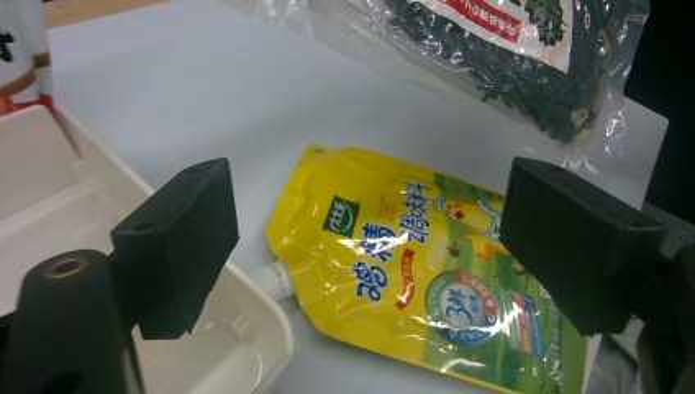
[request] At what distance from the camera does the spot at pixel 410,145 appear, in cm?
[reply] Estimated at 31.2cm.
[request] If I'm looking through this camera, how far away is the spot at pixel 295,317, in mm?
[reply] 200mm or so.
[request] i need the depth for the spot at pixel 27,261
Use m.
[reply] The camera is 0.193m from the spot at pixel 27,261.
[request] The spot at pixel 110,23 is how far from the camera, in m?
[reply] Roughly 0.351m.
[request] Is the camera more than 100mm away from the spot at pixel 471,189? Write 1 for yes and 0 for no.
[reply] 1
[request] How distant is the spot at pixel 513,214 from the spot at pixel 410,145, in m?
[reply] I get 0.220m.
